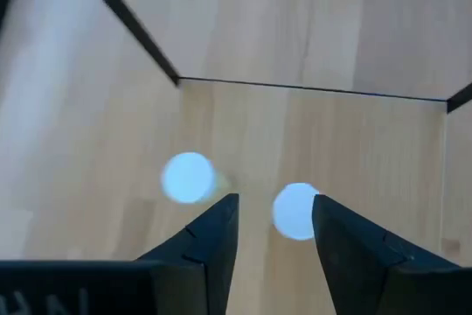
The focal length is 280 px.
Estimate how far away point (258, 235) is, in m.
0.200
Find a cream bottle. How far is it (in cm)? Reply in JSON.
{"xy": [295, 210], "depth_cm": 13.8}
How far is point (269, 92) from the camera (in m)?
0.220
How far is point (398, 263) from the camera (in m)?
0.057
